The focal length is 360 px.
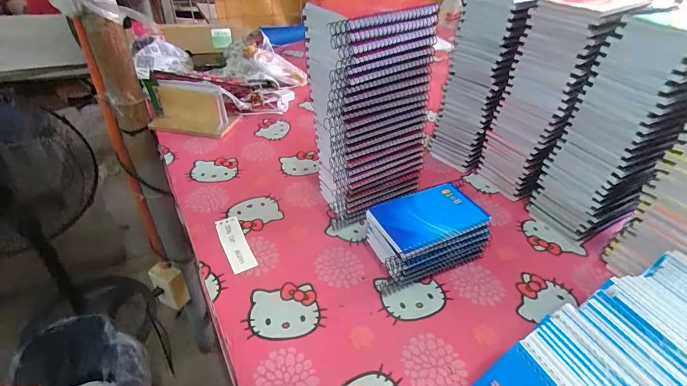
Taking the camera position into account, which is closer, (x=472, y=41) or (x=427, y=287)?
(x=427, y=287)

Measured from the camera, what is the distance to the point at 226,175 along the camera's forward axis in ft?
2.021

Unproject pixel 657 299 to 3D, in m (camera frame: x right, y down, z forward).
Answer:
(0.311, 0.105, 0.352)

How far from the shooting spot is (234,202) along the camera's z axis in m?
0.566

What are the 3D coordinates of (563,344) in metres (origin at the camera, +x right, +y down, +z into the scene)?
(0.196, 0.136, 0.318)

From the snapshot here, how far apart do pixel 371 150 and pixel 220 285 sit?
0.841 feet

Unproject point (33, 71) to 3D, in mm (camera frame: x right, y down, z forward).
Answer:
(-1100, -430, 1261)

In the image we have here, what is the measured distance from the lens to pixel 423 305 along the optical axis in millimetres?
426

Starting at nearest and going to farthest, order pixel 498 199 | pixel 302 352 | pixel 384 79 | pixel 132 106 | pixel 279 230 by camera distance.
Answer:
1. pixel 302 352
2. pixel 384 79
3. pixel 279 230
4. pixel 498 199
5. pixel 132 106

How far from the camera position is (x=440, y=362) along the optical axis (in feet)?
1.219

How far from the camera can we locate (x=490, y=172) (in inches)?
24.64

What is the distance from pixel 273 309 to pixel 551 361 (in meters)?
0.282

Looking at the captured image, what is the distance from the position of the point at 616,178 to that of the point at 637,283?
14.3 cm

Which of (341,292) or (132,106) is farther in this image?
(132,106)

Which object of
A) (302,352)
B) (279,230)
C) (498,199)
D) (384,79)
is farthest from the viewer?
(498,199)

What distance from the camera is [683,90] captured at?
1.229 feet

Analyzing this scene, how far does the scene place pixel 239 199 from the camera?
57.1 centimetres

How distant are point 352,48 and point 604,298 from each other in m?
0.359

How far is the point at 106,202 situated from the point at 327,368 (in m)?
1.309

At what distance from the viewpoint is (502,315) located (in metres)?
0.420

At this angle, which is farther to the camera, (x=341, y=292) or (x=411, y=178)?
(x=411, y=178)

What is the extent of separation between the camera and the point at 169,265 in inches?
36.85

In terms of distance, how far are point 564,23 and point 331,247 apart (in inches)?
16.36
